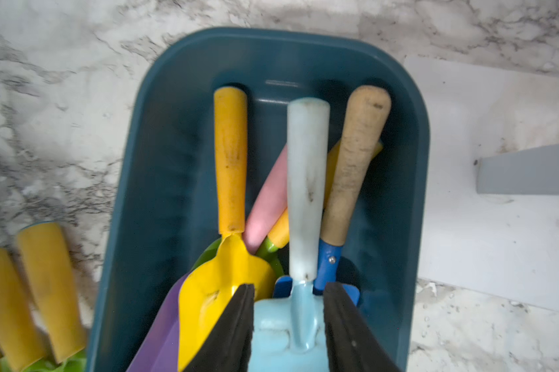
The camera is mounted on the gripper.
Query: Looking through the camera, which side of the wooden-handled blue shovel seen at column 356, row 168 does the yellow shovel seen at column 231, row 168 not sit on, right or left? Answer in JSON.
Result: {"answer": "right"}
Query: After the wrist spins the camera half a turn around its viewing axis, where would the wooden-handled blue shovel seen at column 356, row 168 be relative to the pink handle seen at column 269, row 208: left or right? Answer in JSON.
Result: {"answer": "left"}
